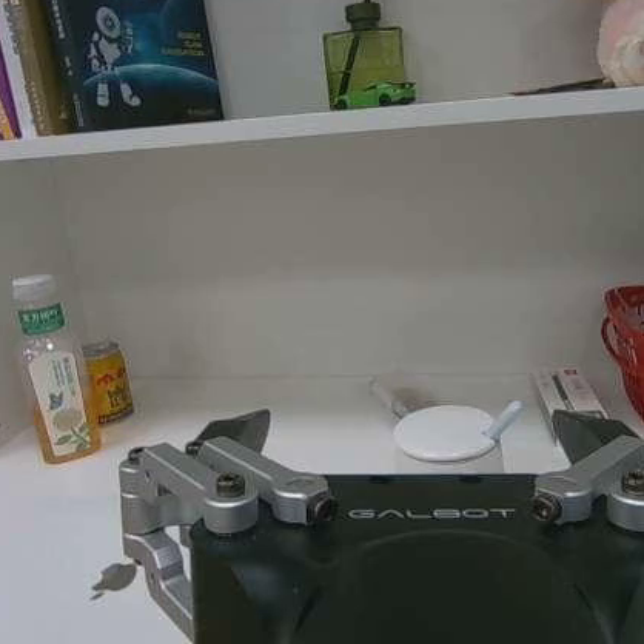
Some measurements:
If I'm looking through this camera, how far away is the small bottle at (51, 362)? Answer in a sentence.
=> It's roughly 61.7 cm from the lens.
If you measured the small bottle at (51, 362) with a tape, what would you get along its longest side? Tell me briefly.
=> Best guess, 20.0 cm.
